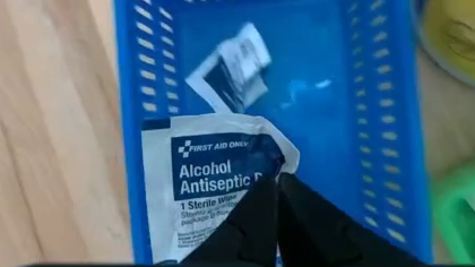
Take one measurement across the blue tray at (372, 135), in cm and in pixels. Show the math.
Actual size ≈ 11.1 cm
Edge pixels: (121, 104), (416, 85)
Apparent size = sqrt((416 - 121)^2 + (104 - 85)^2) = 296 px
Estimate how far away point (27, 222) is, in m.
0.205
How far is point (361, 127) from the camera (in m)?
0.178
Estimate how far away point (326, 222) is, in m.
0.073
